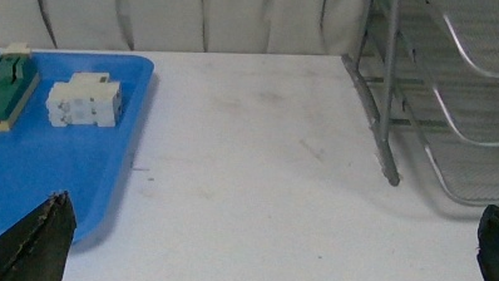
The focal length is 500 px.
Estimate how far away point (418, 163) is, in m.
0.532
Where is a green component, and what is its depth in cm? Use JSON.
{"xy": [13, 72], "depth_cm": 61.5}
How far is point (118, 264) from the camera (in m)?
0.418
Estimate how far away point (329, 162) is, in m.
0.535
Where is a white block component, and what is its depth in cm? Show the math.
Position in the image: (88, 99)
Opposite edges: (48, 99), (120, 99)
Span in the image = 120 - 48 = 72 px
Real span: about 8.1 cm
Distance = focal length * real span / span in the image = 500 * 8.1 / 72 = 56.2 cm
